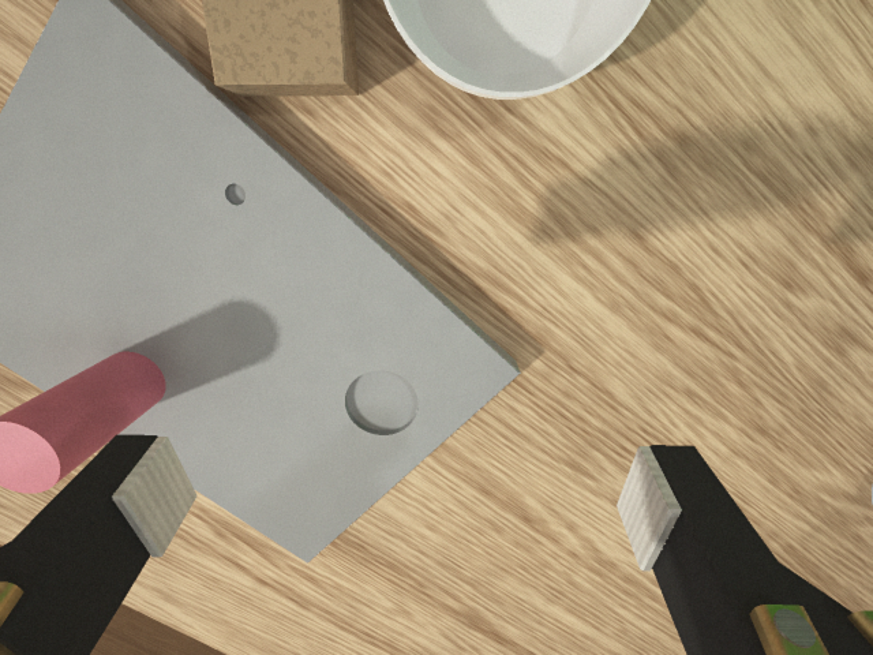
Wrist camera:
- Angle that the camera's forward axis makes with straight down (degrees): 20°
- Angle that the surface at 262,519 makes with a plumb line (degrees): 90°
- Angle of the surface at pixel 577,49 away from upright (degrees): 34°
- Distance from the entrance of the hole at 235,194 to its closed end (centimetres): 0.3cm
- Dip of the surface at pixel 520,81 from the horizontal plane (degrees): 54°
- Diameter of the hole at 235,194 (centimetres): 0.8cm
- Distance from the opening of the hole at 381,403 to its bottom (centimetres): 0.4cm
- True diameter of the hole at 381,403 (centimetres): 3.4cm
